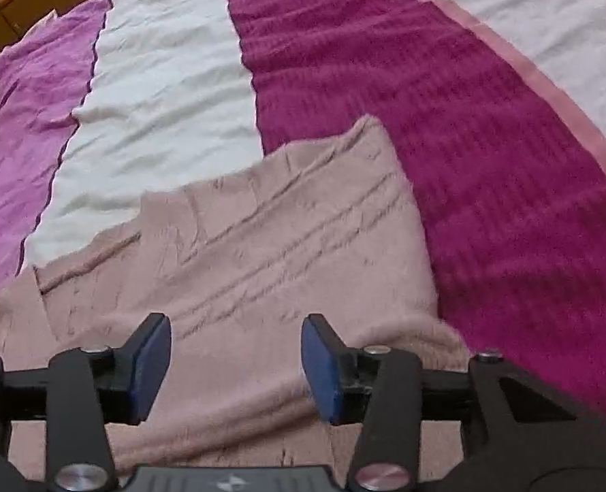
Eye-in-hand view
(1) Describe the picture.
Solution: An open black gripper with blue finger pads is over a pale pink knitted garment lying on a striped cloth in purple, white, magenta and pink.
(2) How far away does the cardigan at pixel (269, 257) sit from the point where this was shot? Use cm.
Solution: 28
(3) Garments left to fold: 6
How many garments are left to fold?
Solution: There are 6 garments left to fold.
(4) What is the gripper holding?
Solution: Nothing; its jaws are open.
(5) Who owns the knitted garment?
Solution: Can't tell from the photo.
